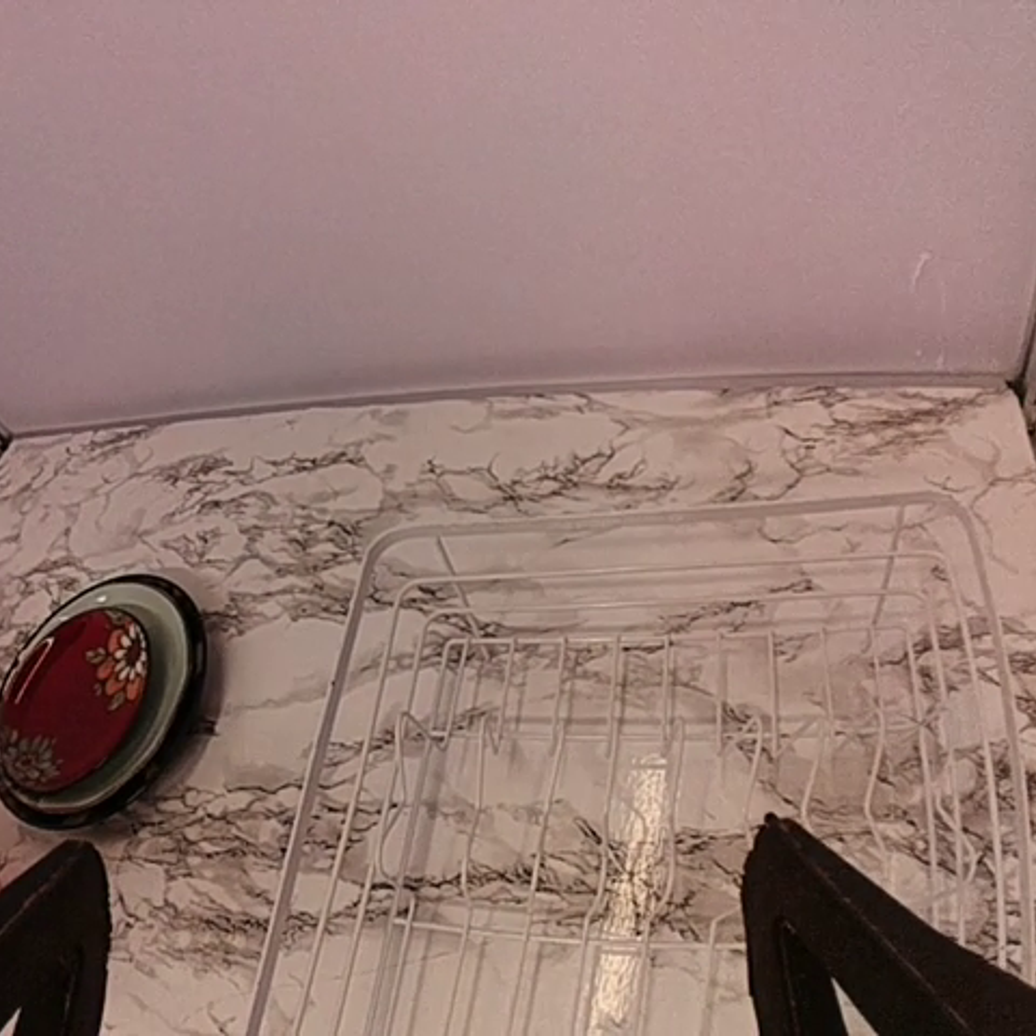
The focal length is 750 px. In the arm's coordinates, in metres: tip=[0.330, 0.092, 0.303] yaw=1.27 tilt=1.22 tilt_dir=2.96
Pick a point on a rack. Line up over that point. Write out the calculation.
Rack: at (573, 711)
Going straight down, the gripper lands at: (610, 1006)
Error right in the picture ≈ -0.002 m
Error up in the picture ≈ 0.171 m
Picture right, in the arm's axes = (cos(yaw), sin(yaw)) = (cos(1.27), sin(1.27)) = (0.296, 0.955)
Picture up, in the arm's axes = (-sin(yaw), cos(yaw)) = (-0.955, 0.296)
Move = error right × picture right + error up × picture up = -0.002 × (0.296, 0.955) + 0.171 × (-0.955, 0.296) = (-0.164, 0.049) m
New position = tip + move = (0.330, 0.092) + (-0.164, 0.049) = (0.166, 0.141) m
Length of the move = √((-0.164)² + 0.049²) = 0.171 m
Already lined up (within 0.02 m)? 0.171 ≥ 0.02, so no
